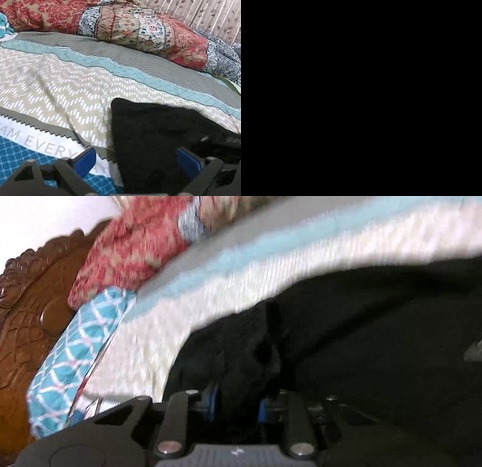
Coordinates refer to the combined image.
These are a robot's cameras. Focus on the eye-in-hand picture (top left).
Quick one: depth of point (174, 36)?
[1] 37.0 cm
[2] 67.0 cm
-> [2] 67.0 cm
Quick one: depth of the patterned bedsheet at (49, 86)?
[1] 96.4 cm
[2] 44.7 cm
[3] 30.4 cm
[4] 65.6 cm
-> [3] 30.4 cm
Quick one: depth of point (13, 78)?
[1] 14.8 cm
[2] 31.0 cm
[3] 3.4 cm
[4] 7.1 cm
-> [2] 31.0 cm
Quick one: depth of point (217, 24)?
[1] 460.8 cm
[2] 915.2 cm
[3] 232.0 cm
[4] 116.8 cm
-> [4] 116.8 cm
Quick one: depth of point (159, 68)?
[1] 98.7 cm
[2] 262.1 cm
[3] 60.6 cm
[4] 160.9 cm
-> [3] 60.6 cm
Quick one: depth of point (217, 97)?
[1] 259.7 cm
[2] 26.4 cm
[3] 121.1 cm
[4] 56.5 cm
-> [4] 56.5 cm
